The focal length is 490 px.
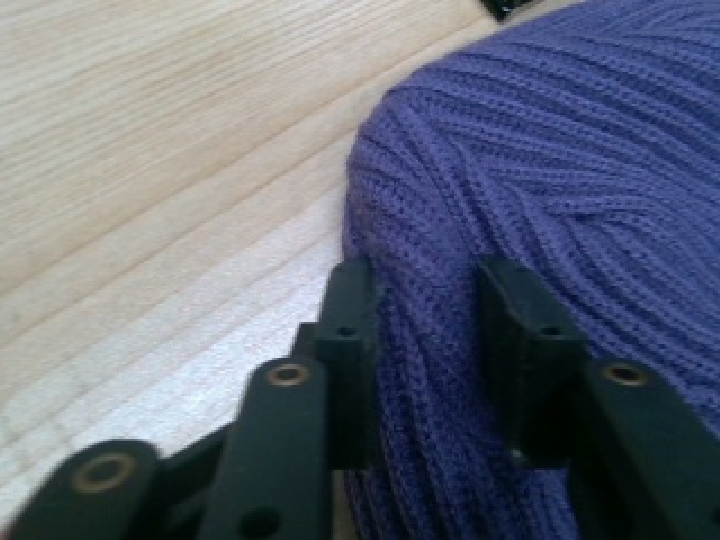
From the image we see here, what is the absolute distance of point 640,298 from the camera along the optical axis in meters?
0.101

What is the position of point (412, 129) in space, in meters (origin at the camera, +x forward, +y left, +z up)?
(0.111, -0.012, 0.032)

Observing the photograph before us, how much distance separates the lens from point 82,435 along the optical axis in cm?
10.9

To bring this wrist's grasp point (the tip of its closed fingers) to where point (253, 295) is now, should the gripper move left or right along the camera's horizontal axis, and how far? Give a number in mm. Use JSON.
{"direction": "left", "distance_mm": 40}

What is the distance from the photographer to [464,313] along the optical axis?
3.78 inches

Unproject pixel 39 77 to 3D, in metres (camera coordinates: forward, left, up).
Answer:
(0.134, 0.086, 0.052)

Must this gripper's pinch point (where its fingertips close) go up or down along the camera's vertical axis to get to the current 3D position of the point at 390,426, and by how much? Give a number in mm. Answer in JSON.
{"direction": "down", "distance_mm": 21}

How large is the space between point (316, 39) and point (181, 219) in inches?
2.59

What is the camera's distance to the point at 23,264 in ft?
0.393

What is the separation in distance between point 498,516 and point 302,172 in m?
0.092

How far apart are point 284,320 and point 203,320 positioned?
1.9 centimetres

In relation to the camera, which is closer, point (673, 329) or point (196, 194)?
point (673, 329)

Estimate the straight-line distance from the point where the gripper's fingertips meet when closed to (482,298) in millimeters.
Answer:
21

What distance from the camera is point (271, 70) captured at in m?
0.139

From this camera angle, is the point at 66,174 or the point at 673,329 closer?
the point at 673,329

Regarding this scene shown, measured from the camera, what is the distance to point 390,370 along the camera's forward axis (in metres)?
0.092

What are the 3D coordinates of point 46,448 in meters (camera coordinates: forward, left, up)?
(0.108, 0.068, -0.039)

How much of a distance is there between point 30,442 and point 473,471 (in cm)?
9.5

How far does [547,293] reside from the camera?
84 millimetres

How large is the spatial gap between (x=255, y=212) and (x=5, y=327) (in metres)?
0.063

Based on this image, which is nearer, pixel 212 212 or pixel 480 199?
pixel 480 199

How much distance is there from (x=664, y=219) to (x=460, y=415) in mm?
70

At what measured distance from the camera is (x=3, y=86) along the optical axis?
133 mm

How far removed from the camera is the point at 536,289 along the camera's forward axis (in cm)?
8.6

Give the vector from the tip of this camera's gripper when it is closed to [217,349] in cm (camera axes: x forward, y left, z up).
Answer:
(0.3, 4.7, -1.1)
